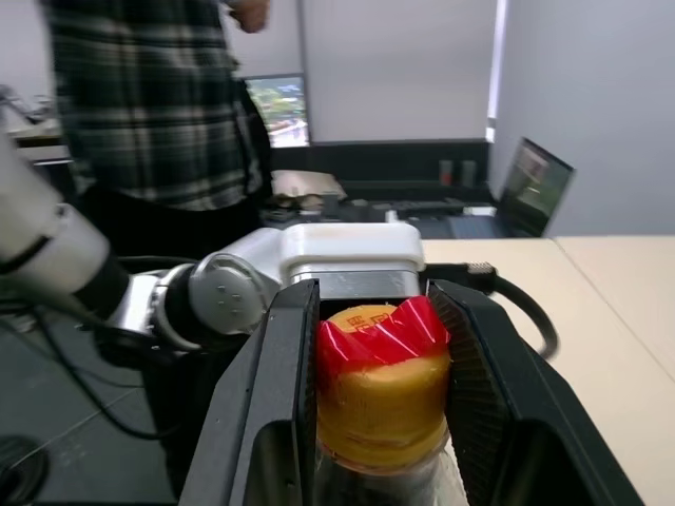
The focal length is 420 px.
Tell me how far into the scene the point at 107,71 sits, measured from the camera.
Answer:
roughly 54.6 cm
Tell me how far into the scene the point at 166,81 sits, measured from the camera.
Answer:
roughly 58.1 cm
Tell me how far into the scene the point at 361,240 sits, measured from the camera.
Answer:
roughly 12.3 cm
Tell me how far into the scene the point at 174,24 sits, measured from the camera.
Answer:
roughly 56.2 cm
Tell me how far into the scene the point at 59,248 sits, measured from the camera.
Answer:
roughly 26.8 cm
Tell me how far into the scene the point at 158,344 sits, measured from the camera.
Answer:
roughly 30.1 cm
